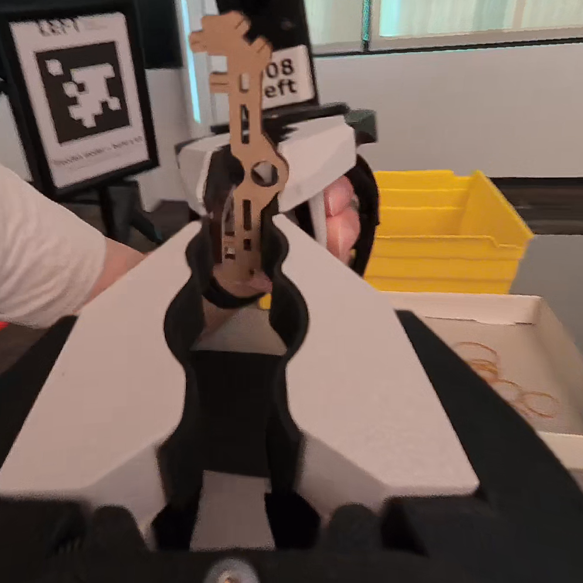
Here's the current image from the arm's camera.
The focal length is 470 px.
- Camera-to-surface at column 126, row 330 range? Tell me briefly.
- About 3.5 inches.
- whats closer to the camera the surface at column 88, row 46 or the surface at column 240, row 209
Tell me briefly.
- The surface at column 240, row 209, I think.
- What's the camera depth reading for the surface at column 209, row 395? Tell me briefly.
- It's roughly 16.8 inches from the lens.
